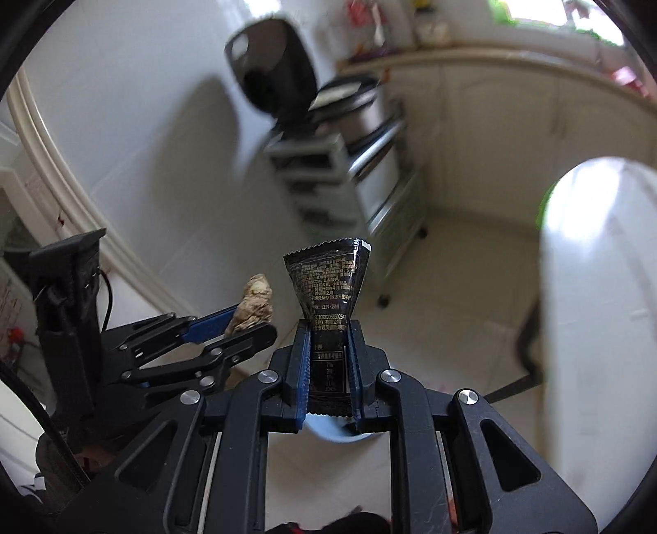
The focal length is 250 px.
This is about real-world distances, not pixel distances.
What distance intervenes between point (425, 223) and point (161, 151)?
116.7cm

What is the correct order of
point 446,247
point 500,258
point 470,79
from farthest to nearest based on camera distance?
point 446,247 > point 500,258 > point 470,79

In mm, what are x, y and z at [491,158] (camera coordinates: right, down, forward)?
(642, -420, 772)

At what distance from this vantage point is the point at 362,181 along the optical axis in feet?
2.29

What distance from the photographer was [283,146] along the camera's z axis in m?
0.67

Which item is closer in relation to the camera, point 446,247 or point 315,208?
point 315,208

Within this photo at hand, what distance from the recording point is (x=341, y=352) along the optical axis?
10.1 centimetres

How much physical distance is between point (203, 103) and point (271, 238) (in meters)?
0.53

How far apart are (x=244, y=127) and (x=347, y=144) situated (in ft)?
1.11

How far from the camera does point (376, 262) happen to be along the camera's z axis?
87.0cm

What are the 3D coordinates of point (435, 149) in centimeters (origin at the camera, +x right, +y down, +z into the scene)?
(45.5, -48.8, 90.9)

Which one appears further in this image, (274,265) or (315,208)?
(274,265)

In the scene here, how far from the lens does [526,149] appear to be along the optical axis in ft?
2.09

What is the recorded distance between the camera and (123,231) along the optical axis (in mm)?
508

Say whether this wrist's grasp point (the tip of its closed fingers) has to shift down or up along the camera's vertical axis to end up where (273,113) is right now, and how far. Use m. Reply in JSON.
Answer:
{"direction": "up", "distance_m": 0.437}

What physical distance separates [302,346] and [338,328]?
1.9cm

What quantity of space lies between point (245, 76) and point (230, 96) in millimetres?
151

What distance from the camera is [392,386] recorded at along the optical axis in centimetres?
7.0

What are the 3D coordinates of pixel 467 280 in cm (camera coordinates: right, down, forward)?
(57.1, 5.6, 92.3)

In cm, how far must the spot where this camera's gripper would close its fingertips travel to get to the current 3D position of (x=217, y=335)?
9.7

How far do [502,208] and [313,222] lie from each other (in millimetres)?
827

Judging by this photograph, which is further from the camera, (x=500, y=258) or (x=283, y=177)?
(x=500, y=258)

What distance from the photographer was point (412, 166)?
0.93 metres

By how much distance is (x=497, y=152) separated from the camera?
28.87 inches

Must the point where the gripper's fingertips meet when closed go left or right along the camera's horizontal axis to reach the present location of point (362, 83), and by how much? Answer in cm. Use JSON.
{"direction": "right", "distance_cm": 10.5}

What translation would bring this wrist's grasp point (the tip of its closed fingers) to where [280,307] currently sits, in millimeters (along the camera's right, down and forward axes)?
(-193, 133, 911)

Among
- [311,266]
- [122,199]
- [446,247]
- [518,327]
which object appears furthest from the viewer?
[446,247]
